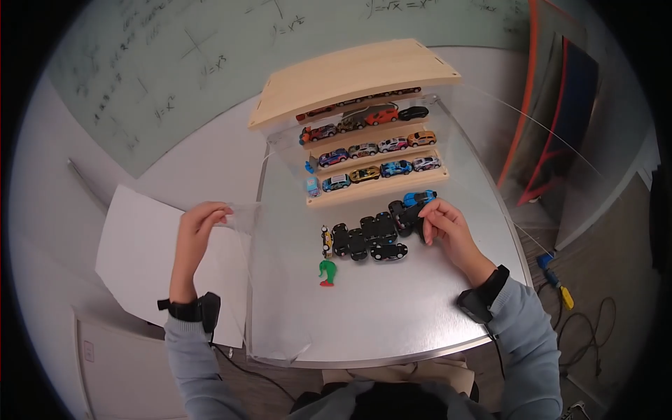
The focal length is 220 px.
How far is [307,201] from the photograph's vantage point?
1.605 feet

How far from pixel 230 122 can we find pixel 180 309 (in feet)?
2.106

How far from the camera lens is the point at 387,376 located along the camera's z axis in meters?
0.378

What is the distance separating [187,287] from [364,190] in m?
0.383

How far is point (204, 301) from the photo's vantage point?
0.277 m

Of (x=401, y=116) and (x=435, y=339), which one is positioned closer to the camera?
(x=435, y=339)

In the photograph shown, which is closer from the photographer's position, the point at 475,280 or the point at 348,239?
the point at 475,280

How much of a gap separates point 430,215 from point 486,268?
13.2 cm

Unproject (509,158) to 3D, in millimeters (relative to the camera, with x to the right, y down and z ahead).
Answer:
(844, -304, 775)

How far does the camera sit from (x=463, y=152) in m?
0.442

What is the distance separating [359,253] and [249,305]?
0.273 m

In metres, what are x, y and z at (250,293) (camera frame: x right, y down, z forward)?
(-0.197, 0.164, 0.436)

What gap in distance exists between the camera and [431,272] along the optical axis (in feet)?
1.172

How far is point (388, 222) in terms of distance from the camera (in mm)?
404

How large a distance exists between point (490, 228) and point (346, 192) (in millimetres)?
325

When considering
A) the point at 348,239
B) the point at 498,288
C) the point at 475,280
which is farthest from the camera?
the point at 348,239

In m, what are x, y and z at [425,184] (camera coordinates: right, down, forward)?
(0.186, -0.077, 0.430)

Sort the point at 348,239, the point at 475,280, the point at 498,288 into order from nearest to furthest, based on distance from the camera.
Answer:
the point at 498,288 < the point at 475,280 < the point at 348,239

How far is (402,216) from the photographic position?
0.377 metres

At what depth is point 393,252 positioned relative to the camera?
36.9 centimetres

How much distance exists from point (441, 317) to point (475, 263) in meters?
0.110

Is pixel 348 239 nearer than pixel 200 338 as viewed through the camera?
No

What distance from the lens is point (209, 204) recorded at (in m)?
0.284
